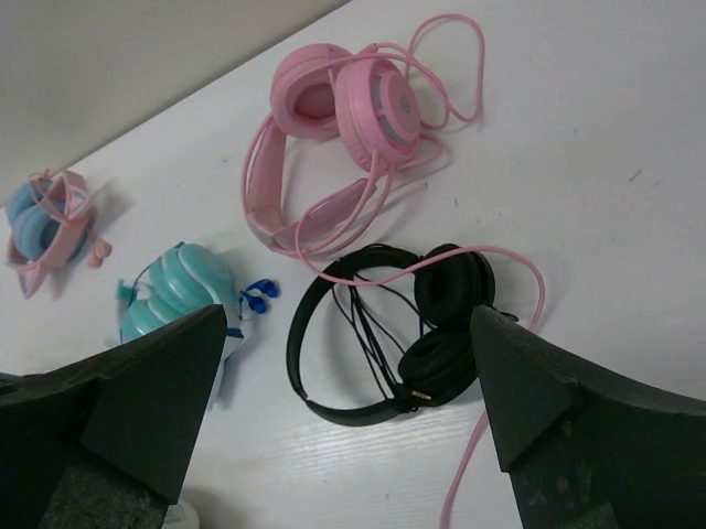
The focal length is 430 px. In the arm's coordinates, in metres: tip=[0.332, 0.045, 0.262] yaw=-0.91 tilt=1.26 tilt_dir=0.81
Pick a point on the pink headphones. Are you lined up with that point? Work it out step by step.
Pink headphones: at (312, 109)
Spot straight below the gripper: (469, 370)
Error right in the image ≈ -0.136 m
Error up in the image ≈ 0.268 m
Image right, in the arm's axes = (cos(yaw), sin(yaw)) = (cos(-0.91), sin(-0.91)) = (0.614, -0.790)
Image up, in the arm's axes = (-sin(yaw), cos(yaw)) = (0.790, 0.614)
Move = error right × image right + error up × image up = -0.136 × (0.614, -0.790) + 0.268 × (0.790, 0.614) = (0.128, 0.272) m
Goal = tip + move = (0.332, 0.045) + (0.128, 0.272) = (0.460, 0.317) m
Length of the move = √(0.128² + 0.272²) = 0.301 m
Lined up (within 0.02 m)? 0.301 ≥ 0.02, so no
